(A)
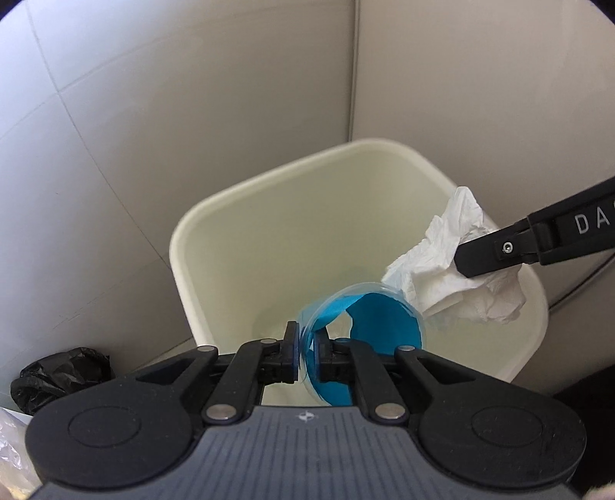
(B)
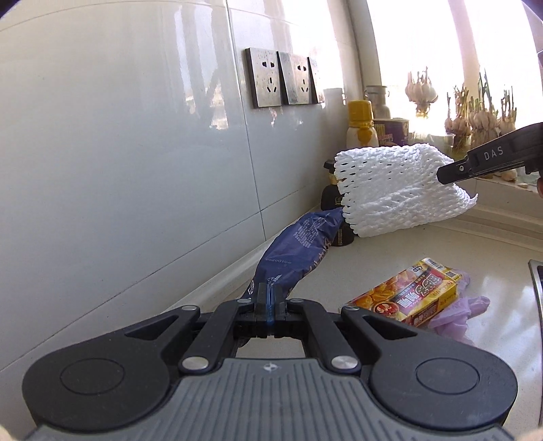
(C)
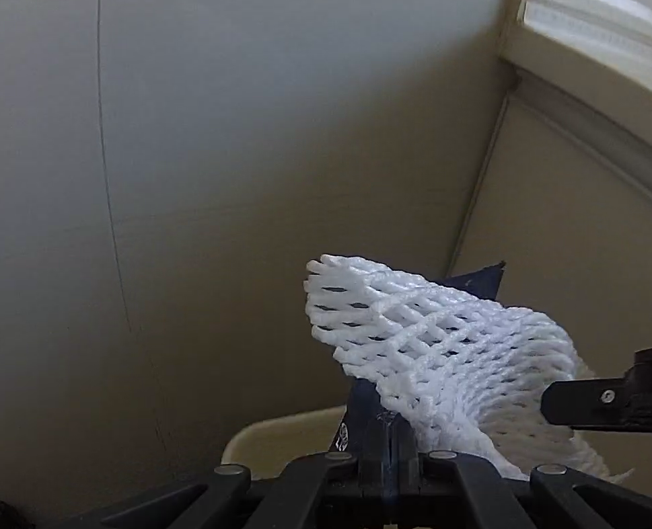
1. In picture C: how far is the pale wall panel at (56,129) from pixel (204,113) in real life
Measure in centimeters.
Roughly 11.0 centimetres.
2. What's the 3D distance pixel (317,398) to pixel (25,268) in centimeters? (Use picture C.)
Just about 38.0 centimetres.
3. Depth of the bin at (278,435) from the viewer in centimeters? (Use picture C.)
The camera is 37.9 centimetres from the bin at (278,435).
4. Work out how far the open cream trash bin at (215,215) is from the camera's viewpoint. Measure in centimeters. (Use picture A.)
That's 24.4 centimetres.
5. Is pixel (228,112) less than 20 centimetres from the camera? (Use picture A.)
No.
